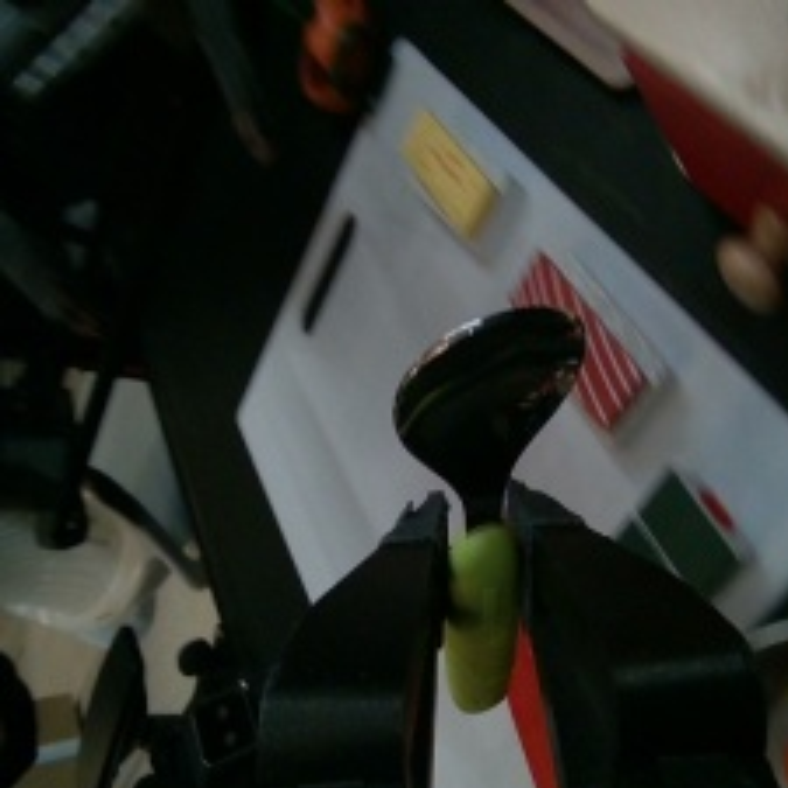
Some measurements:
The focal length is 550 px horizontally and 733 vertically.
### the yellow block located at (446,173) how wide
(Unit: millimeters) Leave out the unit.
32

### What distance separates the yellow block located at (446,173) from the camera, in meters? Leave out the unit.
0.305

